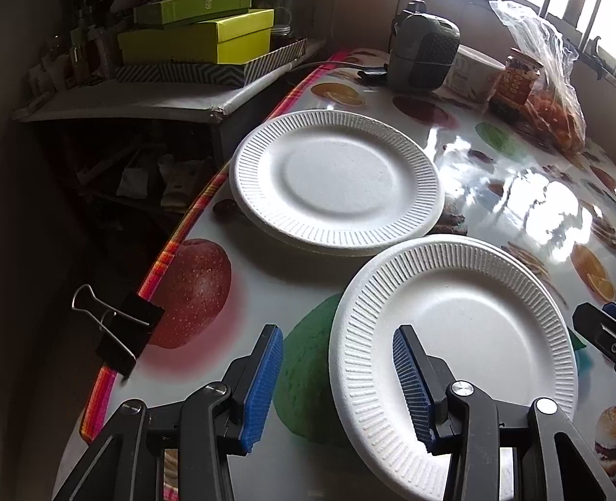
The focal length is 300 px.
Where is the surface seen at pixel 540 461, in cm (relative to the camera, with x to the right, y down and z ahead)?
(5.2, 4.9, 3.8)

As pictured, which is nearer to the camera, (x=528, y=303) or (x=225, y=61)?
(x=528, y=303)

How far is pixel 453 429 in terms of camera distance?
58 millimetres

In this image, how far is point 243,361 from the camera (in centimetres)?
9.8

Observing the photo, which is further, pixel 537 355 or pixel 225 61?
pixel 225 61

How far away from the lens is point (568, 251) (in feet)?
0.70

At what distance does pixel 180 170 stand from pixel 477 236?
57.1 centimetres

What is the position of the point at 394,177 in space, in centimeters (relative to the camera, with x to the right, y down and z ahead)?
(7.5, -6.4, 24.3)

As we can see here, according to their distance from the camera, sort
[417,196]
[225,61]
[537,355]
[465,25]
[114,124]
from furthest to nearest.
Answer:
[114,124], [465,25], [225,61], [417,196], [537,355]

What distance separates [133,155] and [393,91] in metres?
0.61

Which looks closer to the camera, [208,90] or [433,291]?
[433,291]

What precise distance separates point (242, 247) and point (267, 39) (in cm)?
43.5

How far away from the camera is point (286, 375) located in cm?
14.8

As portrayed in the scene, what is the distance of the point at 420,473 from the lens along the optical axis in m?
0.10

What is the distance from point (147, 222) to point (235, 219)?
27.72 inches

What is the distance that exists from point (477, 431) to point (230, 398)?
6.9cm

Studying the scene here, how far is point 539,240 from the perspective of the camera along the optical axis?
8.62 inches

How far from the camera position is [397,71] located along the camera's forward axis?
0.35 meters

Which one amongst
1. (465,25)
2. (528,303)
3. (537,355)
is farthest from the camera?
(465,25)

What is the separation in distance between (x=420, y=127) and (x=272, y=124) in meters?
0.19

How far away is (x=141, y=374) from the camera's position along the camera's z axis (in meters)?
0.14

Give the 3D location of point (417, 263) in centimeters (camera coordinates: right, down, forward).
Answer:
(7.1, 0.8, 18.2)

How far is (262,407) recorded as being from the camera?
0.09 m
